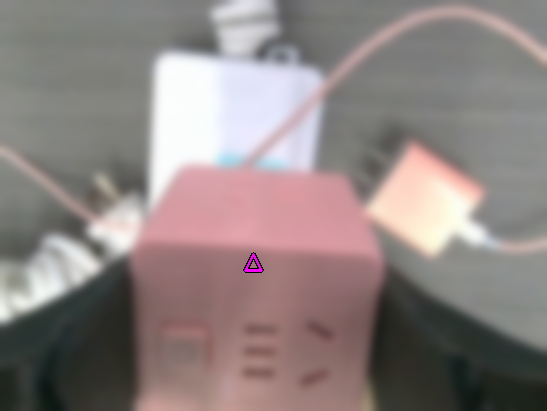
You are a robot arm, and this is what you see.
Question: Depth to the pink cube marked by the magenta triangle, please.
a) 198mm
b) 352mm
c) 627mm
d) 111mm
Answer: d

